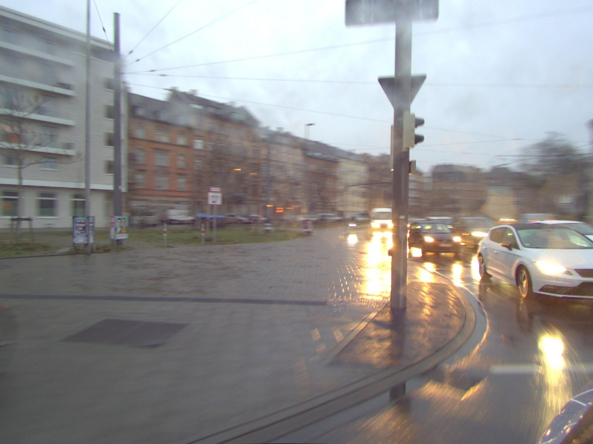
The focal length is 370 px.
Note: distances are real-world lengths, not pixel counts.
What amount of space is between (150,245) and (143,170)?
145 feet

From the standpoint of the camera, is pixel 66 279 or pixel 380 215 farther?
pixel 380 215

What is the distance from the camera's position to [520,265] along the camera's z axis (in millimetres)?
7779

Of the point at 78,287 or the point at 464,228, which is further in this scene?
the point at 464,228

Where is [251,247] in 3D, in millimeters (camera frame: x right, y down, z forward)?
(-1953, 1035, 15690)

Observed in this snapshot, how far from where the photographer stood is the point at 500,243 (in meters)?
8.96

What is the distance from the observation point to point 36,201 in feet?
110

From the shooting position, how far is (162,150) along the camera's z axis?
5780 cm

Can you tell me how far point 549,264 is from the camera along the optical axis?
23.0 feet

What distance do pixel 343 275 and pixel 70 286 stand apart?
19.5 ft

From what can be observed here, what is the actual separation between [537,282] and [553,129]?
261 feet

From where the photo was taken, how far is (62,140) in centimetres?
3440

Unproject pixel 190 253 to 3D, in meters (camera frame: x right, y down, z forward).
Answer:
(-3.75, 1.07, 12.90)

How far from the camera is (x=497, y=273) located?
902cm

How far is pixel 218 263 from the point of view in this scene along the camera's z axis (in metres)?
10.6

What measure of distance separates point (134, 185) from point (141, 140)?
10885 millimetres

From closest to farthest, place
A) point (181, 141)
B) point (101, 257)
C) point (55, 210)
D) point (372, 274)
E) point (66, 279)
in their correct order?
point (66, 279) → point (372, 274) → point (101, 257) → point (55, 210) → point (181, 141)

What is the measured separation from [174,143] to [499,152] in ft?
153

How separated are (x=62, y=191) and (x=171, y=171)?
24870mm

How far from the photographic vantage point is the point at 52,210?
113 ft

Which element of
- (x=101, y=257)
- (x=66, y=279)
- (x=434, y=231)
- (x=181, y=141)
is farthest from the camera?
(x=181, y=141)

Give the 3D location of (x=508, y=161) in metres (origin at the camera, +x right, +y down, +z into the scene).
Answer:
(17.06, -4.73, 30.14)

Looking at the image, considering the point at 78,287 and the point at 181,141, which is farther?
the point at 181,141
